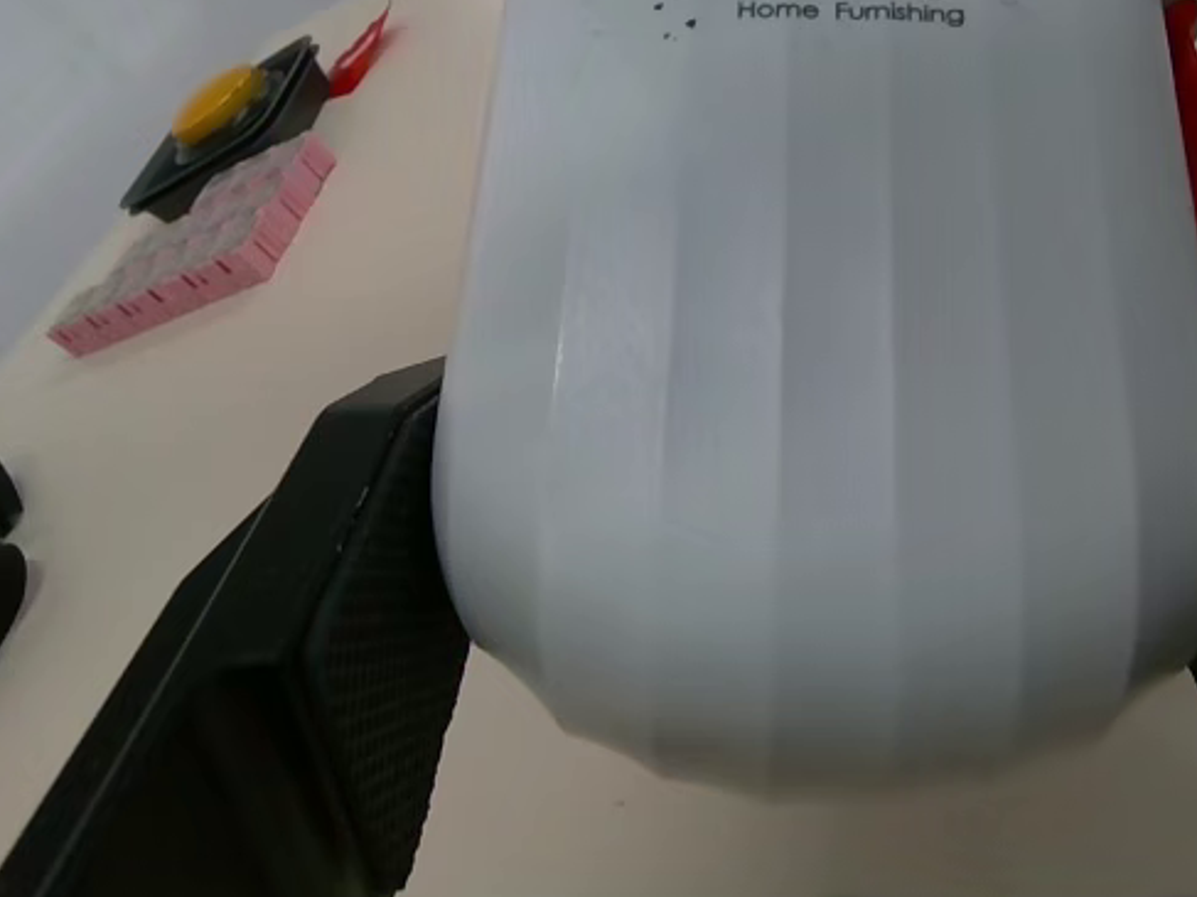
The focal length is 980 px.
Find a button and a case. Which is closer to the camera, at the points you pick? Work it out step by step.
Button: at (215, 109), depth ~ 52.0 cm
Case: at (832, 298), depth ~ 6.8 cm
Compare the depths: 6.8 < 52.0
Closer: case
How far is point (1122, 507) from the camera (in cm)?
6.5
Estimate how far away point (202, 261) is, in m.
0.43
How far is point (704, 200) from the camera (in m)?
0.07
